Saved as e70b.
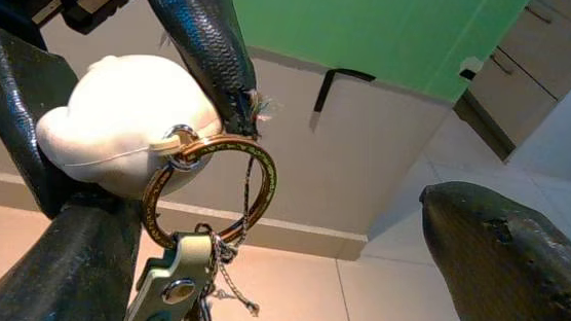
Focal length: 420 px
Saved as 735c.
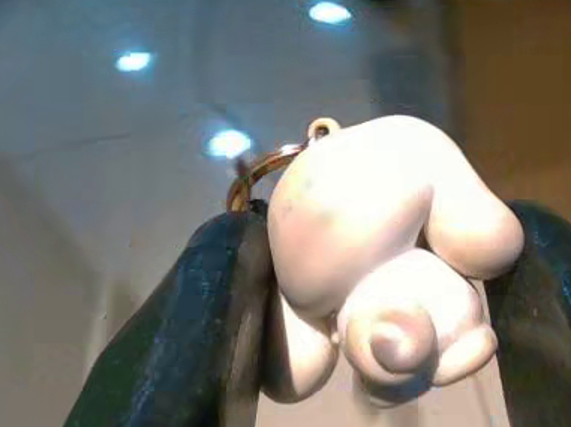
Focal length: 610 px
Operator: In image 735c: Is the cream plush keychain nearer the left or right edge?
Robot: right
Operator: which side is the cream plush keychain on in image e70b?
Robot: left
